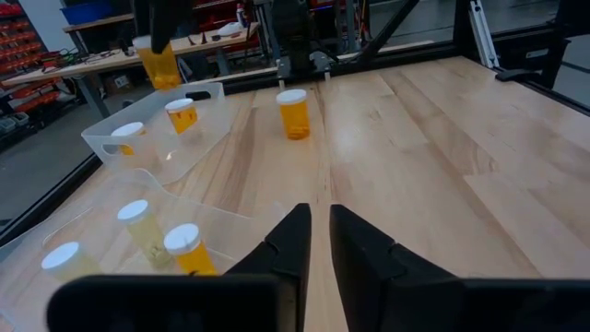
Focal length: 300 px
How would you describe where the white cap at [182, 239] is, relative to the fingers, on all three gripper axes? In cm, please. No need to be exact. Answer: Left 10 cm / down 7 cm / forward 9 cm
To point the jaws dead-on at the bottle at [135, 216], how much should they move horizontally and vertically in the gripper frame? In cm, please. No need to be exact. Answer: Left 15 cm / down 7 cm
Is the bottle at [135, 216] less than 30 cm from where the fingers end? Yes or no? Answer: Yes
